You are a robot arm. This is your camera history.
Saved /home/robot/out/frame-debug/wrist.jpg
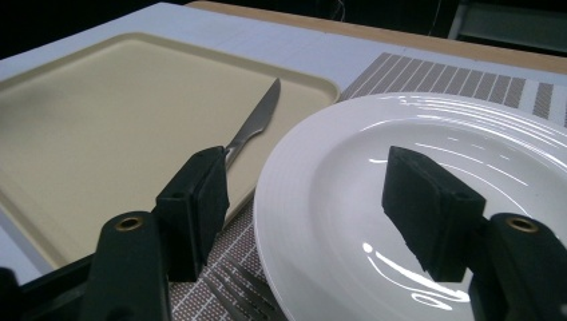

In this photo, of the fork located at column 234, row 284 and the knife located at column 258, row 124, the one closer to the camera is the fork.
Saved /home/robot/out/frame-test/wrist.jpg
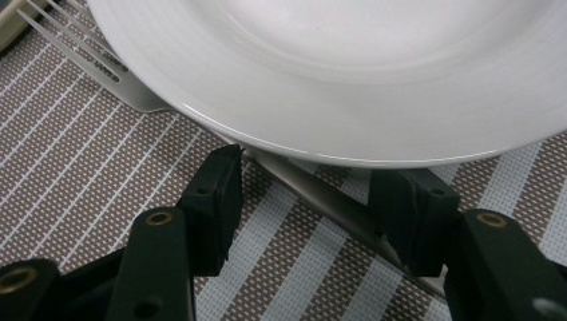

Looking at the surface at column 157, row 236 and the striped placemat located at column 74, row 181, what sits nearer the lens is the surface at column 157, row 236.
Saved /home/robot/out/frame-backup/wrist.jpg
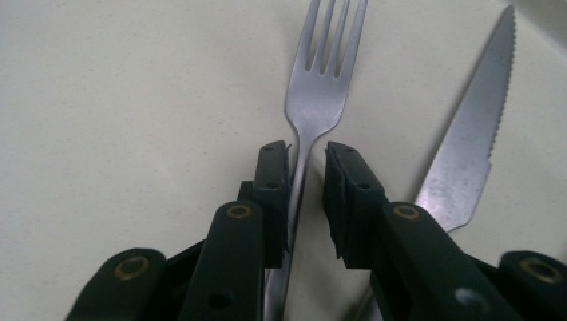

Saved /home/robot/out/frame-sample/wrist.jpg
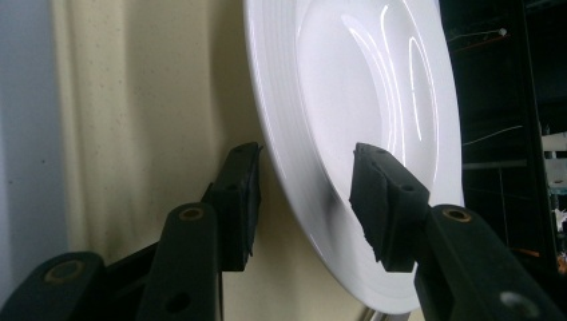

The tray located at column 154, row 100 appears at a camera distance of 0.09 m.
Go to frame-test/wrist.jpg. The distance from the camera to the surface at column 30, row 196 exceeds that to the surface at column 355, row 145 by 0.04 m.
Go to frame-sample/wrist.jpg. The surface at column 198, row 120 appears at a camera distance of 0.10 m.
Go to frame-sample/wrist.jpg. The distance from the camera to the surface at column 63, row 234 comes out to 0.07 m.
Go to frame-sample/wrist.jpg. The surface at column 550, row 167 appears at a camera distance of 0.96 m.
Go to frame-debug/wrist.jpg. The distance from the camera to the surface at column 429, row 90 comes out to 0.29 m.
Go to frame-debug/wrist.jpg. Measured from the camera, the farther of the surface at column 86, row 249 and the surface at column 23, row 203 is the surface at column 23, row 203.
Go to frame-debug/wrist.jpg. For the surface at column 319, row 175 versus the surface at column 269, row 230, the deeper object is the surface at column 319, row 175.
